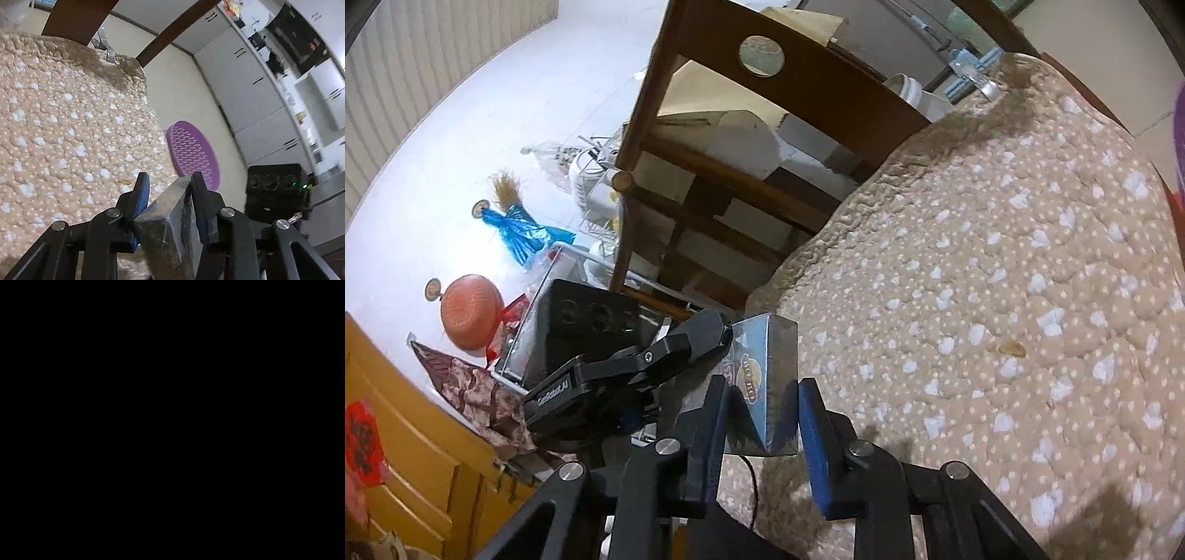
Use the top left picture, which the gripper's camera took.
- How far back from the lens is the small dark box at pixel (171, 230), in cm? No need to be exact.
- Approximately 7 cm
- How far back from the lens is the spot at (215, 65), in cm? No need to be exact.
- Approximately 214 cm
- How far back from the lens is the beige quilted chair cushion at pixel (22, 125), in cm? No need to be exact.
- Approximately 17 cm
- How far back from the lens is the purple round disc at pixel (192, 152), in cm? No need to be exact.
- Approximately 58 cm
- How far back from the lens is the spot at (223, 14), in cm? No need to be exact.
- Approximately 169 cm
